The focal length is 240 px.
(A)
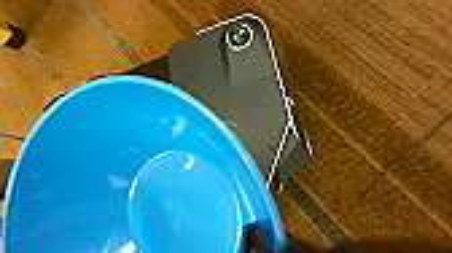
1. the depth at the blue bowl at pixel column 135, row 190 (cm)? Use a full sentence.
The blue bowl at pixel column 135, row 190 is at a depth of 19.4 centimeters.
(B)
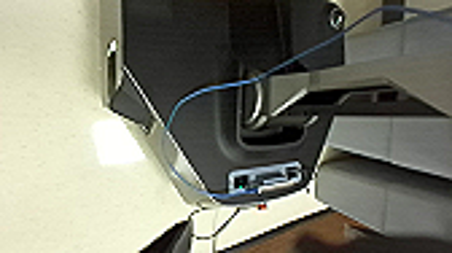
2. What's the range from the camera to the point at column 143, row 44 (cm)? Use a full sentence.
The point at column 143, row 44 appears at a camera distance of 45.4 centimeters.
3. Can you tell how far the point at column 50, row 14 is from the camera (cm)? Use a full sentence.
The range from the camera to the point at column 50, row 14 is 63.3 centimeters.
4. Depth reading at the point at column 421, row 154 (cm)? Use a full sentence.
The point at column 421, row 154 has a depth from the camera of 81.3 centimeters.
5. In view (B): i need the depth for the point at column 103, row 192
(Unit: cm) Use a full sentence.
The camera is separated from the point at column 103, row 192 by 74.8 centimeters.
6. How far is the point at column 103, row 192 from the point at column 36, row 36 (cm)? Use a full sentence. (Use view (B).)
The distance of the point at column 103, row 192 from the point at column 36, row 36 is about 46.5 centimeters.
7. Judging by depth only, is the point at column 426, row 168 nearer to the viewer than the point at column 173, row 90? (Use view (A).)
No.
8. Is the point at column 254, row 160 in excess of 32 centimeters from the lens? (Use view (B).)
Yes.
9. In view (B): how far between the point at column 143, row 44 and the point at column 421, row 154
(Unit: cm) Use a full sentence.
Between the point at column 143, row 44 and the point at column 421, row 154, the distance is 91.4 centimeters.
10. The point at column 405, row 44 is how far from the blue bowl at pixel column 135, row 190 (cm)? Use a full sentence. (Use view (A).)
The distance of the blue bowl at pixel column 135, row 190 from the point at column 405, row 44 is about 73.7 centimeters.
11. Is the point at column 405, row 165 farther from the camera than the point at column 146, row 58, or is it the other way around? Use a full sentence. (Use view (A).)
Between the point at column 405, row 165 and the point at column 146, row 58, the greater distance from the camera belongs to the point at column 146, row 58.
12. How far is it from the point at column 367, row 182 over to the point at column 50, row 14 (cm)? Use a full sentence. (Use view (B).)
A string stretched from the point at column 367, row 182 to the point at column 50, row 14 would measure 120.5 centimeters.
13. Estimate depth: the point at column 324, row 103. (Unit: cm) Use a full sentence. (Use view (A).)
Along the camera's viewing axis, the point at column 324, row 103 is 67.9 centimeters out.
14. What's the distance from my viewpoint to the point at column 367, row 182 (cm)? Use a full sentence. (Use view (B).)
From the look of it, the point at column 367, row 182 is 98.8 centimeters from the camera.
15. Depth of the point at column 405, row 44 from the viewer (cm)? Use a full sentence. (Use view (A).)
The distance between the lens and the point at column 405, row 44 is 62.7 centimeters.
